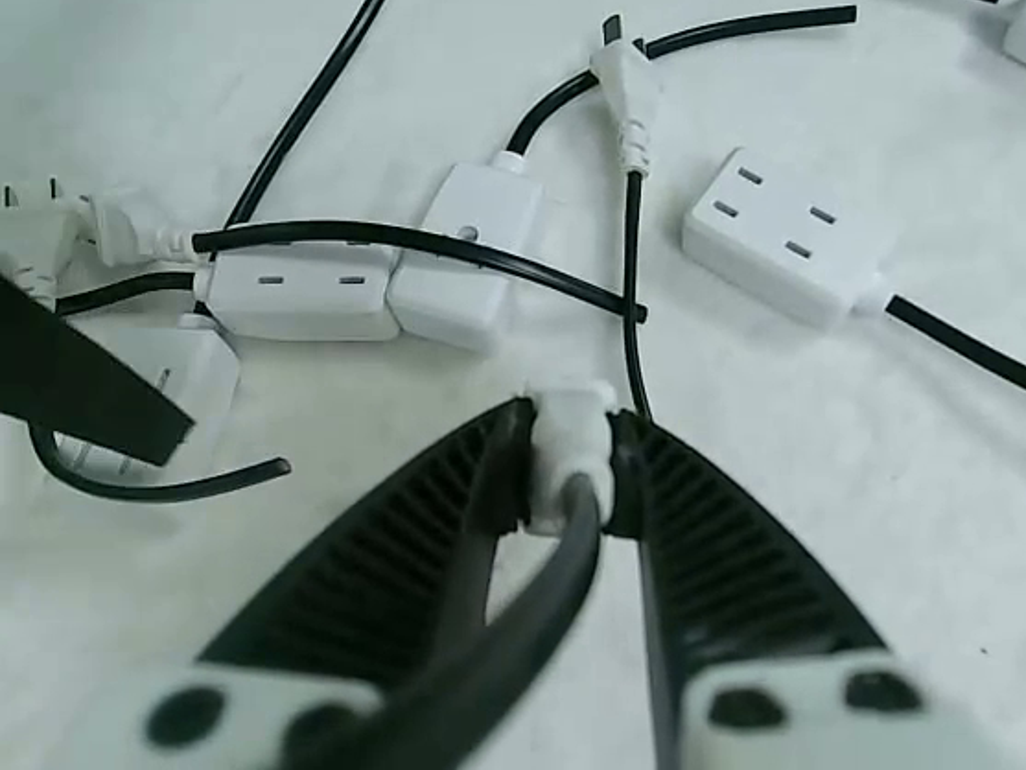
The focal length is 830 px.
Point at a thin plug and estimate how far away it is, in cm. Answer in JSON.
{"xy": [627, 80], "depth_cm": 24.6}
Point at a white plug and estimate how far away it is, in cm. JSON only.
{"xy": [568, 483], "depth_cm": 12.2}
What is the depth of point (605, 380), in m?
0.222
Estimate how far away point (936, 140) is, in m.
0.245
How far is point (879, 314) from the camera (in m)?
0.222
